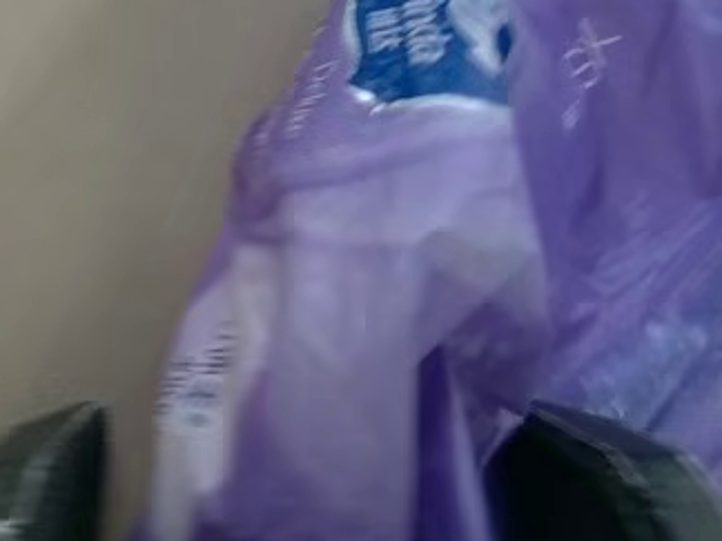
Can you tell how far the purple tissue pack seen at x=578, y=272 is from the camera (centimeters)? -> 12.3
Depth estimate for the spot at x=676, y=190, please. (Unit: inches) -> 5.0
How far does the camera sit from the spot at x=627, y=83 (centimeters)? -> 12.5
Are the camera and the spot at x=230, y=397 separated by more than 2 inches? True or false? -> true
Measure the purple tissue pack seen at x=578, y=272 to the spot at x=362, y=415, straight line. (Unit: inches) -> 1.9
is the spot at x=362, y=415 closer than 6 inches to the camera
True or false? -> true
